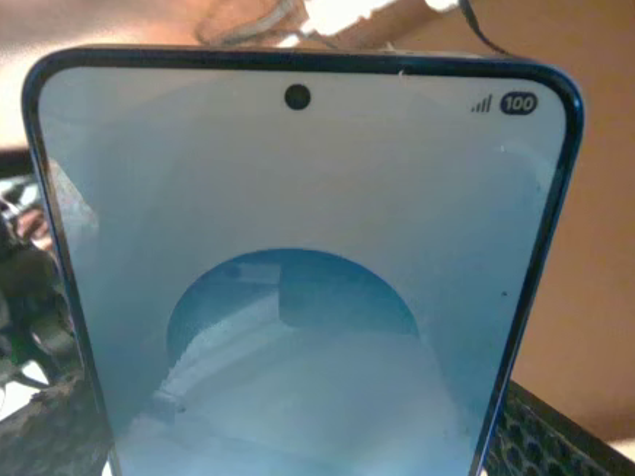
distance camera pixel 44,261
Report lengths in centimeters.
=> 47.0 centimeters
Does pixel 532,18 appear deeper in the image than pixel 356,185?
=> yes
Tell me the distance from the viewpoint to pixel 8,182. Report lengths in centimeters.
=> 48.7 centimeters
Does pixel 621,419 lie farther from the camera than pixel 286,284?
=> yes
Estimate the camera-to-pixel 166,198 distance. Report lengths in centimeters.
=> 6.6 centimeters
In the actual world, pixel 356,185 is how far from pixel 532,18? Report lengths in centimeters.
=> 84.1 centimeters
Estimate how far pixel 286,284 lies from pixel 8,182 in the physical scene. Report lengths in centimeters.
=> 52.9 centimeters
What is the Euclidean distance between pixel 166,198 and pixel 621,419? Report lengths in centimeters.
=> 102.0 centimeters
